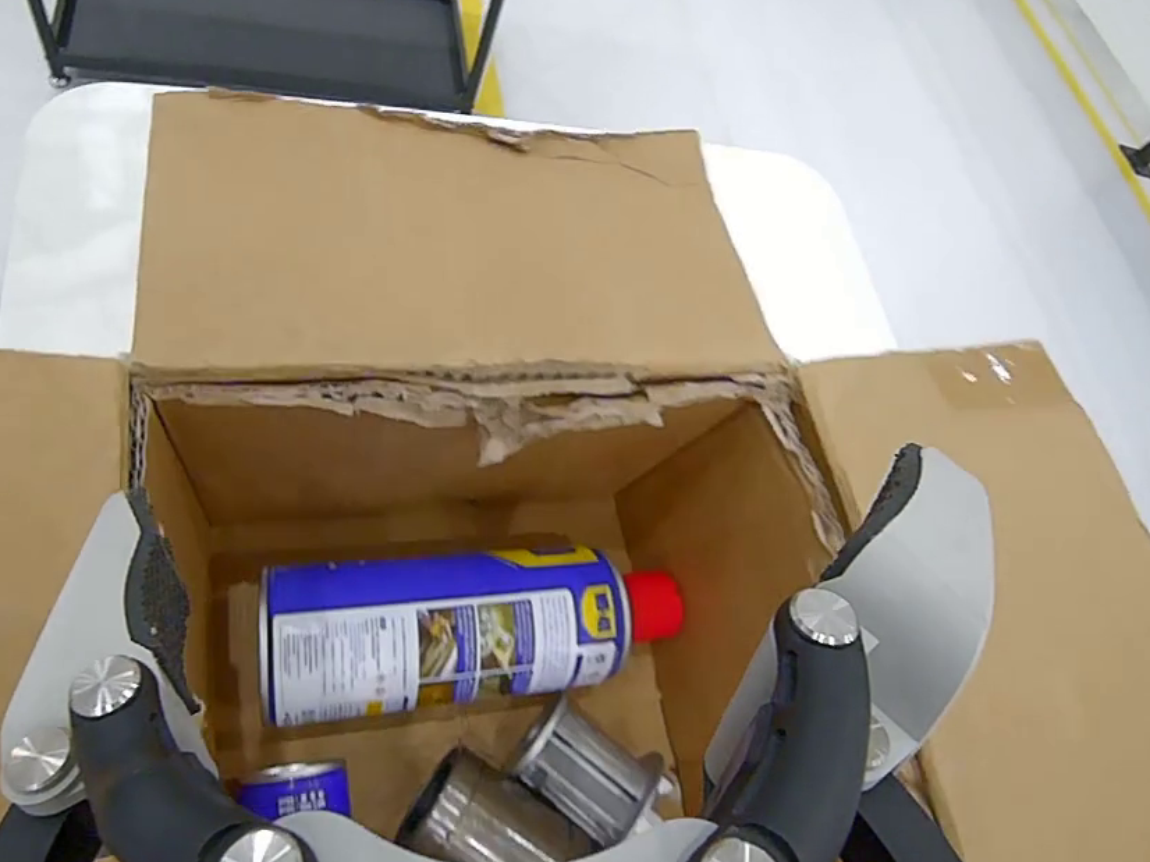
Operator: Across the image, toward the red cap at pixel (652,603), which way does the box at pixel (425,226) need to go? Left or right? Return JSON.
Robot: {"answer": "right"}
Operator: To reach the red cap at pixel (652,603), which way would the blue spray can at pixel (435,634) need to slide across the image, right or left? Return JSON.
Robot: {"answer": "right"}
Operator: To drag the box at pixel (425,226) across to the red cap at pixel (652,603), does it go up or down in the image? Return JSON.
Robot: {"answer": "down"}
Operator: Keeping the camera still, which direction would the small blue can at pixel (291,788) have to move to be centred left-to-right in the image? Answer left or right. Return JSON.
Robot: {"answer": "right"}
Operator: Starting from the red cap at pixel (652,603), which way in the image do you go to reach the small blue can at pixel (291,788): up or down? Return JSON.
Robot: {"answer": "down"}
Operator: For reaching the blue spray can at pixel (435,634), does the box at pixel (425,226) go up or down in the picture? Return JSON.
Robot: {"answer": "down"}
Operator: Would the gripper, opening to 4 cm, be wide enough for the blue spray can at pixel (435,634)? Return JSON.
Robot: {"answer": false}
